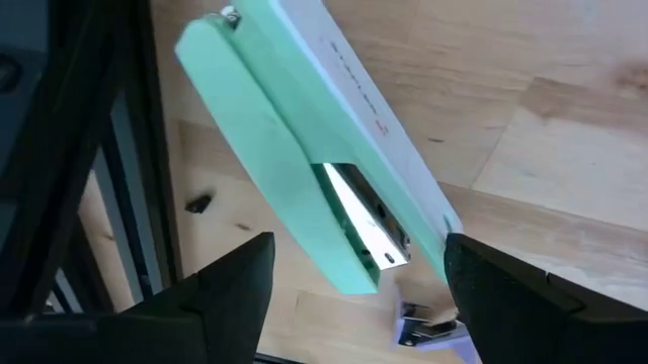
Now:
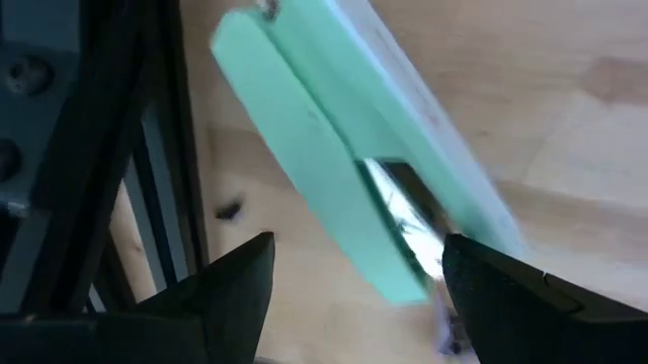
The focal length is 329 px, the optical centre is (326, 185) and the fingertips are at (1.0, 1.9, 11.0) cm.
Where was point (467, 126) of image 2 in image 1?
[420, 134]
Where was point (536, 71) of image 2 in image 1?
[483, 87]
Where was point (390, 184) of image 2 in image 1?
[345, 186]
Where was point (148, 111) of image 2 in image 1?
[118, 102]
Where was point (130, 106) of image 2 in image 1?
[99, 100]
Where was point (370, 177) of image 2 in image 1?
[325, 179]
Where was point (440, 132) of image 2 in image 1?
[387, 141]
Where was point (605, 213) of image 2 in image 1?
[546, 217]
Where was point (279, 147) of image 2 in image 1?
[242, 149]
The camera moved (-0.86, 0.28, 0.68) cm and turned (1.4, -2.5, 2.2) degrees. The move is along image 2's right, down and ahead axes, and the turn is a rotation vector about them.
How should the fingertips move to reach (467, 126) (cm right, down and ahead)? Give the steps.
Match in image 1: (420, 134)
Lens distortion: small
Corrected for the turn = (420, 134) rotated by (-1.4, 2.5, -2.2) degrees = (433, 138)
Parallax in x = 433 - 467 = -34 px
Pixels from centre = 433 - 326 = 107 px
Depth = (focal length * move right - pixels from centre * move ahead) / parallax = (329 * (-0.86) - 107 * 0.68) / (-34) = (-282.94 - 72.76) / (-34) = -355.7 / (-34) = 10.5 cm
Right of the camera = (x - centre x) * depth / focal length = (467 - 326) * 10.5 / 329 = 4.5 cm
Down from the camera = (y - centre y) * depth / focal length = (126 - 185) * 10.5 / 329 = -1.9 cm
Offset = (right, down, depth) - fingertips = (4.5, -1.9, 10.5) - (1.0, 1.9, 11.0) = (3.5, -3.8, -0.5) cm
Between the fingers? no
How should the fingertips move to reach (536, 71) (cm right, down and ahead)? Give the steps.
Match in image 1: (483, 87)
Lens distortion: small
Corrected for the turn = (483, 87) rotated by (-1.4, 2.5, -2.2) degrees = (496, 87)
Parallax in x = 496 - 536 = -40 px
Pixels from centre = 496 - 326 = 170 px
Depth = (focal length * move right - pixels from centre * move ahead) / parallax = (329 * (-0.86) - 170 * 0.68) / (-40) = (-282.94 - 115.6) / (-40) = -398.54 / (-40) = 10.0 cm
Right of the camera = (x - centre x) * depth / focal length = (536 - 326) * 10.0 / 329 = 6.4 cm
Down from the camera = (y - centre y) * depth / focal length = (71 - 185) * 10.0 / 329 = -3.5 cm
Offset = (right, down, depth) - fingertips = (6.4, -3.5, 10.0) - (1.0, 1.9, 11.0) = (5.4, -5.4, -1.0) cm
Between the fingers? no
